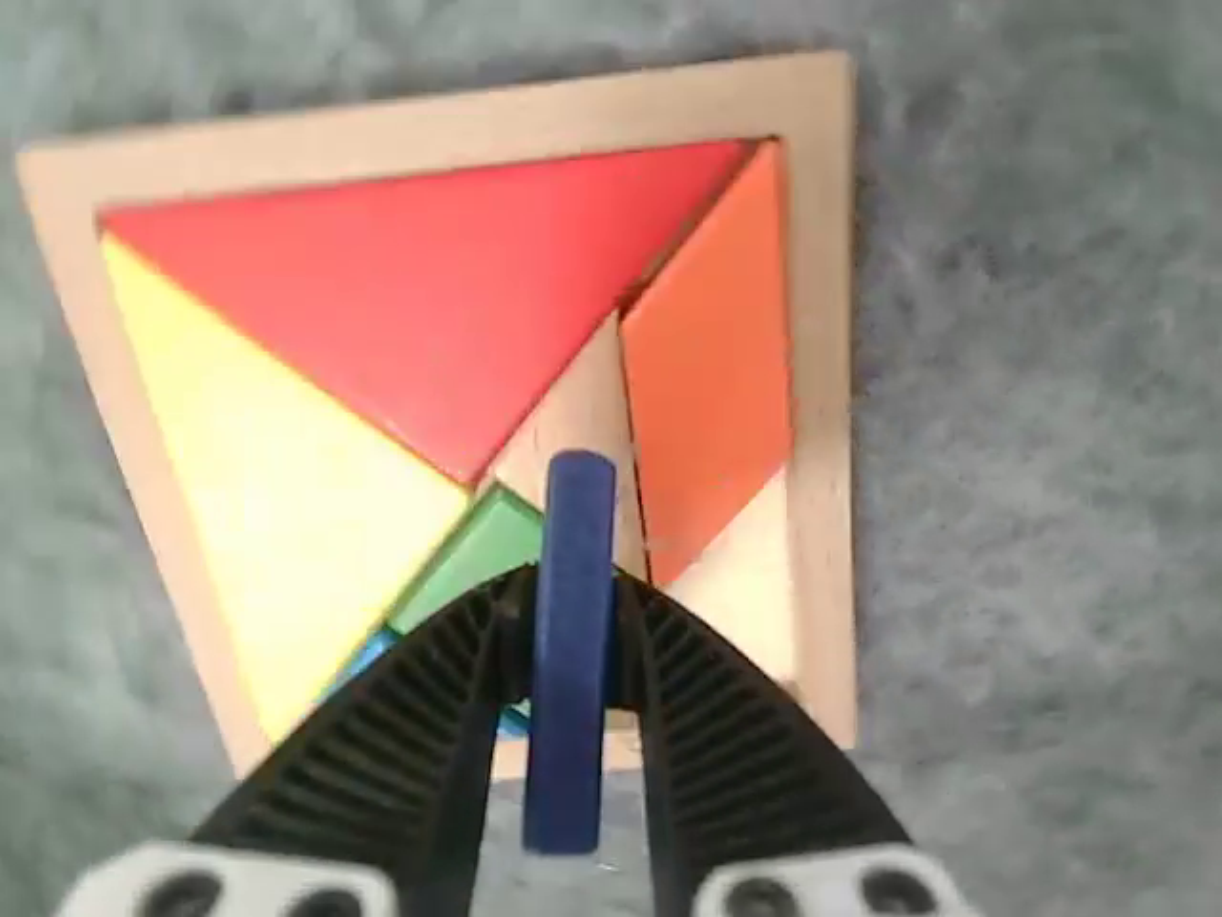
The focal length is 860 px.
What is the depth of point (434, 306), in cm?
13.6
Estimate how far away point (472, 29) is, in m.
0.129
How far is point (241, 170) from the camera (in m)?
0.131
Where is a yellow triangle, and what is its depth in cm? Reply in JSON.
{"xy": [270, 495], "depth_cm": 15.1}
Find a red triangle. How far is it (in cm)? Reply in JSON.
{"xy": [440, 289], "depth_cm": 13.5}
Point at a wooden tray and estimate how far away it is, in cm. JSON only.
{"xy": [823, 289], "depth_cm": 13.3}
